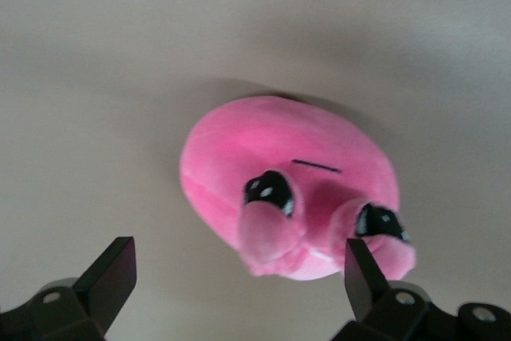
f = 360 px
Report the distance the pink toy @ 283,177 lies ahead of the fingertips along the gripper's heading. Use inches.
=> 2.2 inches.
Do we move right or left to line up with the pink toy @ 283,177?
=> Right.
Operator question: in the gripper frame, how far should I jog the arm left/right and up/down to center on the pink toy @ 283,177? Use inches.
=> 0.9 inches right, 1.0 inches up.
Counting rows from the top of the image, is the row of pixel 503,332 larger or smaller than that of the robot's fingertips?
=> Larger.
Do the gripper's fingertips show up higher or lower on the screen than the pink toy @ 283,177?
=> Lower.
